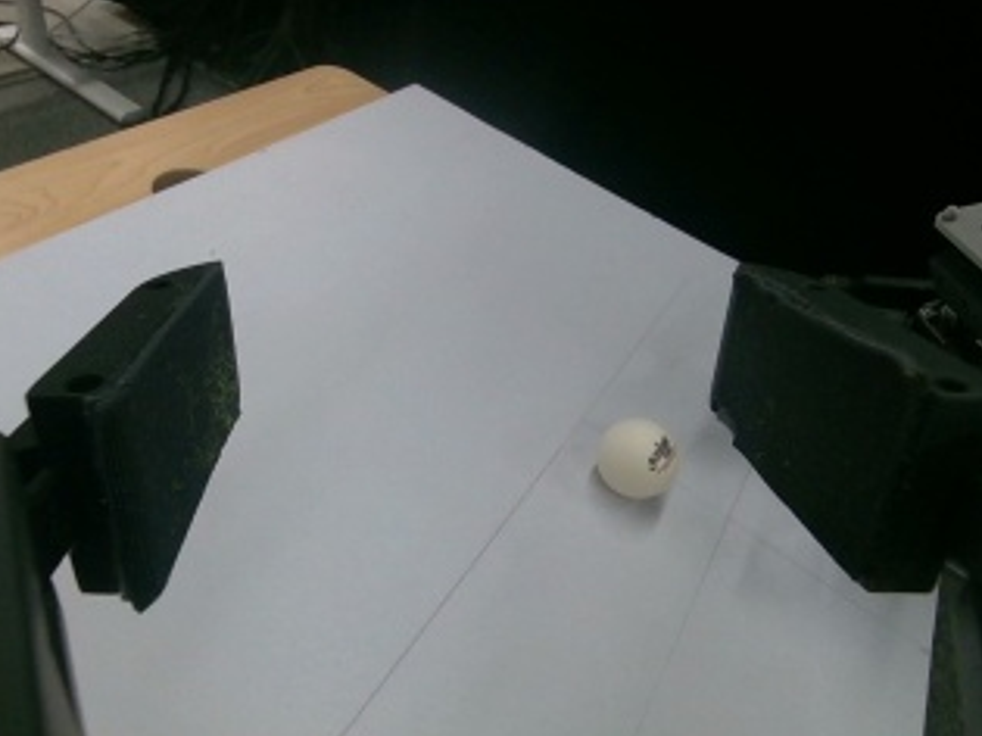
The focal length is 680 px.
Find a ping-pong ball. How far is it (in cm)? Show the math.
Pixel: (637, 450)
Opposite edges: (600, 458), (678, 458)
Apparent span = 678 − 600 = 78 px
True span ≈ 3.7 cm
Depth = focal length × true span ÷ apparent span = 680 × 3.7 ÷ 78 = 32.3 cm
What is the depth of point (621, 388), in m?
0.410
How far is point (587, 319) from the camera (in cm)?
44.9
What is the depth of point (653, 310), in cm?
47.3
